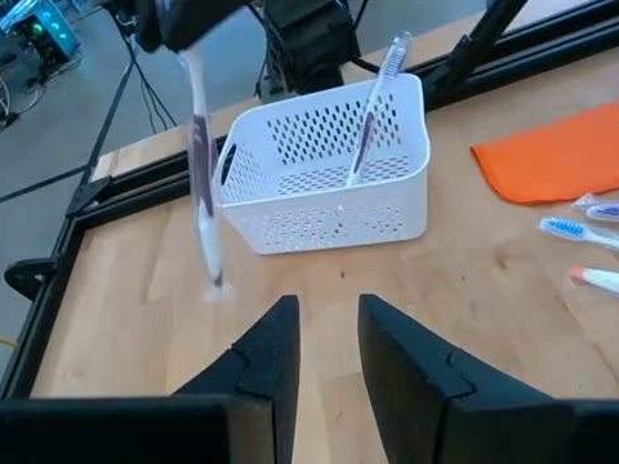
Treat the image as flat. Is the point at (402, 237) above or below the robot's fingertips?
Above.
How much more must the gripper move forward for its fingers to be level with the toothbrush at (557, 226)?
Approx. 8.4 in.
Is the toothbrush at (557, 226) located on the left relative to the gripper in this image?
no
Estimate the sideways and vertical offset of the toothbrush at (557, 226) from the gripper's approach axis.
Right by 7.9 in and down by 1.9 in.
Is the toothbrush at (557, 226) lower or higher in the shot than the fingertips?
Higher.
